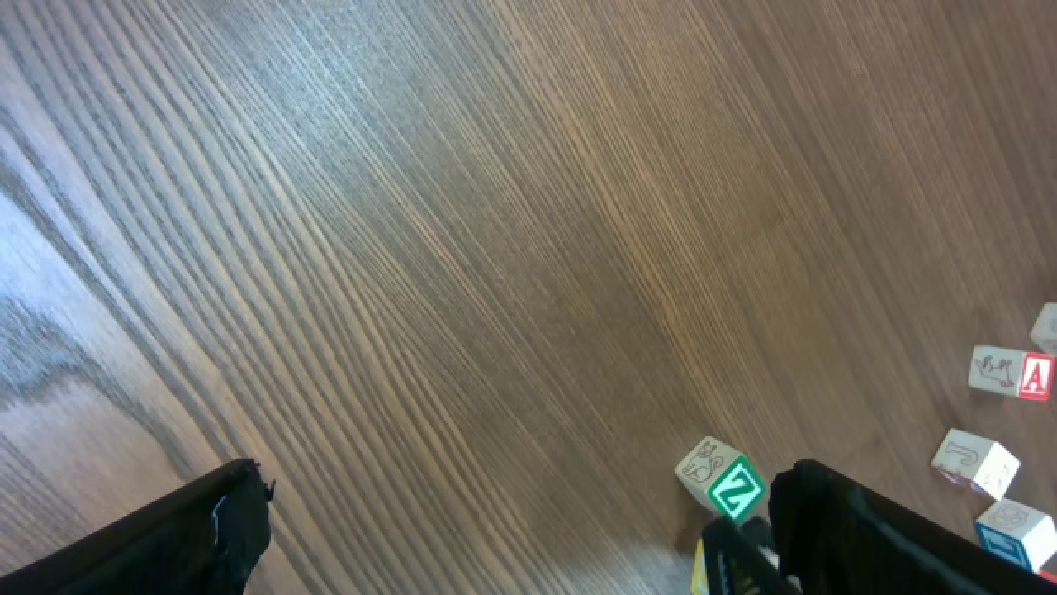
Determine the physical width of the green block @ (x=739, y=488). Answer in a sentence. To fit around the green block @ (x=739, y=488), the fingers should spread 3.0 centimetres.
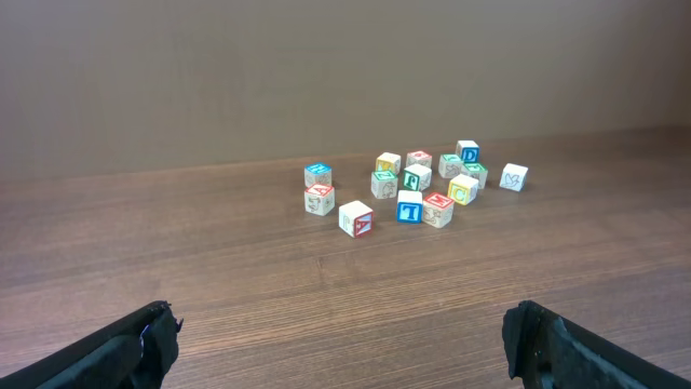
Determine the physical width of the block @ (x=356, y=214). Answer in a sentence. To fit around the block @ (x=356, y=214), the fingers should spread 4.0 centimetres.
